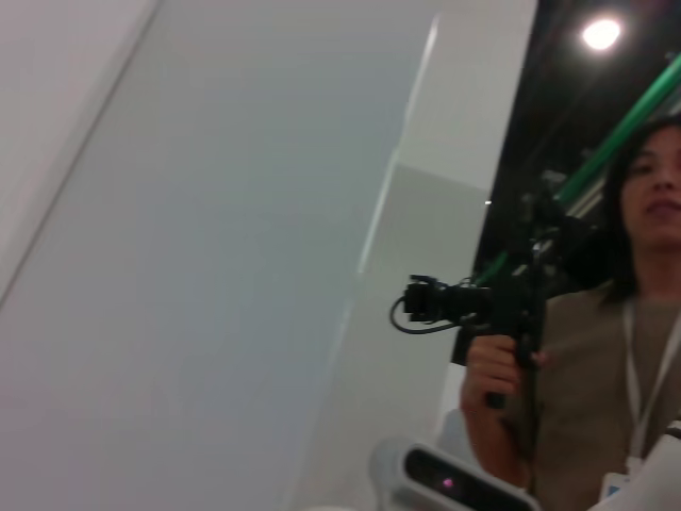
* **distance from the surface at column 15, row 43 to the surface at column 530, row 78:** 4.1 m
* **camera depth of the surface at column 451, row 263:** 1.9 m
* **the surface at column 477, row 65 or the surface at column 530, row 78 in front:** the surface at column 477, row 65
